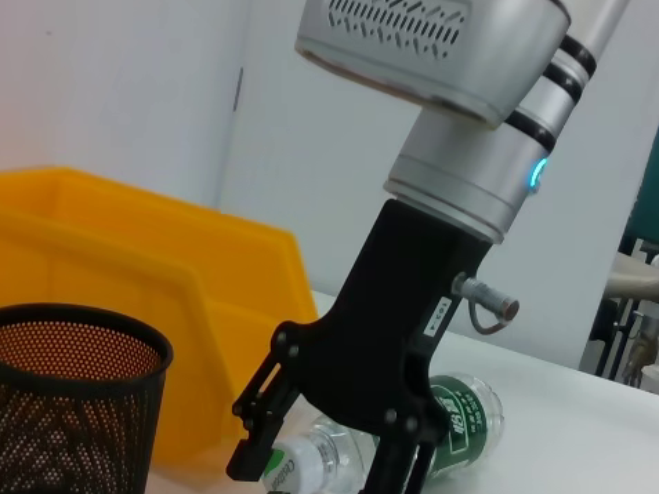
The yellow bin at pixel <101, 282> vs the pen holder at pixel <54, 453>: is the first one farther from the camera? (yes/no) Yes.
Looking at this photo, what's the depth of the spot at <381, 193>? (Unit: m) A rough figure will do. 0.85 m.
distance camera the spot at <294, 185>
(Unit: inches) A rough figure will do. 35 in.
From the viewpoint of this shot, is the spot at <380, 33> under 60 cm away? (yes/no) Yes.
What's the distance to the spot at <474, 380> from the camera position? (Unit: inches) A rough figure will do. 21 in.
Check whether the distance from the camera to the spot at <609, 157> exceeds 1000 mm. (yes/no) No.
